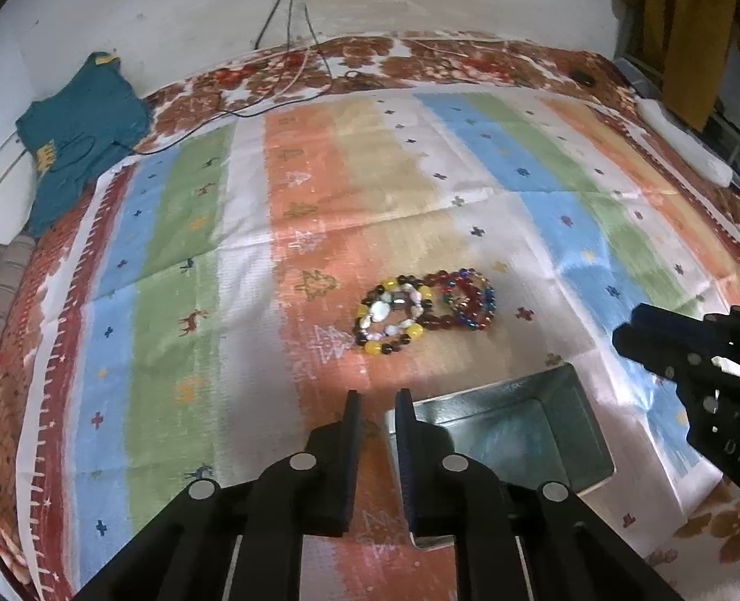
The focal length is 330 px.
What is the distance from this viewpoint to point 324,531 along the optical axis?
0.196 feet

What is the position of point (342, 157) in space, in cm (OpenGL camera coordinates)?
(-4.2, 21.4, -45.5)

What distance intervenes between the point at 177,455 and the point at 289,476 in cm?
23.0

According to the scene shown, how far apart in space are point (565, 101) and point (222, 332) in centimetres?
95.1

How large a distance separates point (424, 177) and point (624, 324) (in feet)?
1.139

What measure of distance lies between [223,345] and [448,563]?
267 millimetres

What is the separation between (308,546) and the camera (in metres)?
0.179

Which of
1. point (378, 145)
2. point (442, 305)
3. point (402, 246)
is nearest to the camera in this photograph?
point (442, 305)

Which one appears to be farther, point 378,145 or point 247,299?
point 378,145

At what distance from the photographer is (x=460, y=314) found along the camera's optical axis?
29.7cm

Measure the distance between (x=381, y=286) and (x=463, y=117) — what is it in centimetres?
43.8

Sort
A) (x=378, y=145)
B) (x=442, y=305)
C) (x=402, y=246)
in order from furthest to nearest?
(x=378, y=145) > (x=402, y=246) > (x=442, y=305)

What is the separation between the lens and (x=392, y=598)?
0.508 feet

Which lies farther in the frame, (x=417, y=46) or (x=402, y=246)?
(x=417, y=46)

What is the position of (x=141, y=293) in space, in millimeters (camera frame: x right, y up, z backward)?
(-277, 14, -328)

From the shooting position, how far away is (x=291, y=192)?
1.353ft

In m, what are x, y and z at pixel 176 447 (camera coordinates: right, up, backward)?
(-0.169, -0.124, -0.226)

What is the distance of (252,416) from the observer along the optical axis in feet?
0.794

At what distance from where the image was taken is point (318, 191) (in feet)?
1.345

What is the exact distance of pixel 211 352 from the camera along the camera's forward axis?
280mm

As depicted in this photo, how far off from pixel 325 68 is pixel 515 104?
1.543ft

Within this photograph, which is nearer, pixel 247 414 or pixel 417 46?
pixel 247 414

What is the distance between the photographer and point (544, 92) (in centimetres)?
66.9
